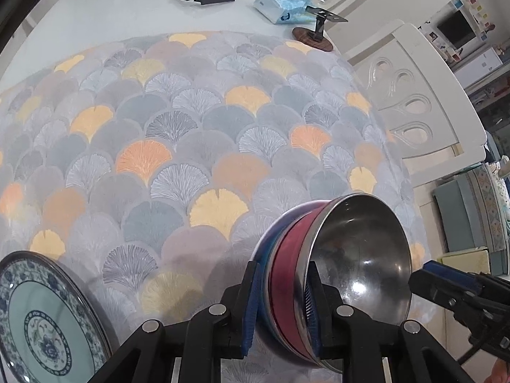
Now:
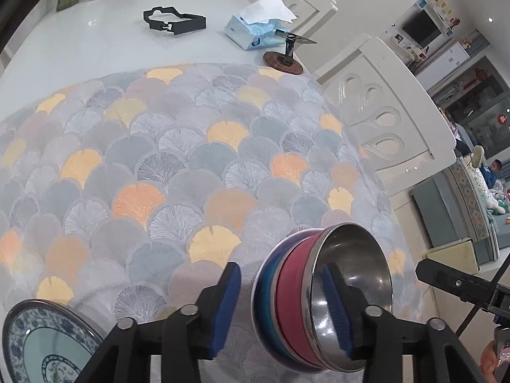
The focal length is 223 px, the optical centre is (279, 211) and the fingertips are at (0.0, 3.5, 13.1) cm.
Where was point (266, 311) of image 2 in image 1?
[261, 288]
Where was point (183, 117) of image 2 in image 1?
[202, 79]
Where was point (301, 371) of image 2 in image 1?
[294, 362]
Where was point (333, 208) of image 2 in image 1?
[353, 188]
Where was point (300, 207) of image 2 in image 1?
[318, 181]
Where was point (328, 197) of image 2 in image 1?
[350, 175]
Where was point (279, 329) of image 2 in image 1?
[271, 310]
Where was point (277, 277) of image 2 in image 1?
[276, 250]
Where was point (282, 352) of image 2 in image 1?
[275, 338]
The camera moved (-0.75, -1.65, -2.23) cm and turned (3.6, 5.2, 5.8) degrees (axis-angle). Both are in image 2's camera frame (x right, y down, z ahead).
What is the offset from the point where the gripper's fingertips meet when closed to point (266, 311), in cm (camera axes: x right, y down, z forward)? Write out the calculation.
Match in image 1: (261, 288)
Lens distortion: small
Corrected for the turn = (261, 288) rotated by (-3.6, -5.2, -5.8) degrees = (249, 307)
Parallax in x = 249 - 266 = -17 px
Pixels from centre = 249 - 279 = -30 px
Depth = (focal length · move right - pixels from centre · move ahead) / parallax = (223 · (-0.75) - (-30) · (-2.23)) / (-17) = (-167.25 - 66.9) / (-17) = -234.15 / (-17) = 13.8 cm
Right of the camera ≈ -0.9 cm
Down from the camera ≈ 6.7 cm
From the fingertips = (right, down, depth) - fingertips = (-0.9, 6.7, 13.8) - (0.0, 3.5, 13.1) = (-0.9, 3.2, 0.7) cm
Would closing now pinch that exact spot? no
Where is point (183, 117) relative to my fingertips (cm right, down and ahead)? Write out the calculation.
Match in image 1: (202, 79)
Lens distortion: too large to triangulate
Depth by eye ≈ 25.1 cm
Right of the camera ≈ -12.5 cm
Down from the camera ≈ -12.2 cm
From the fingertips = (right, down, depth) - fingertips = (-12.5, -12.2, 25.1) - (0.0, 3.5, 13.1) = (-12.5, -15.7, 12.0) cm
Would closing now pinch that exact spot? no
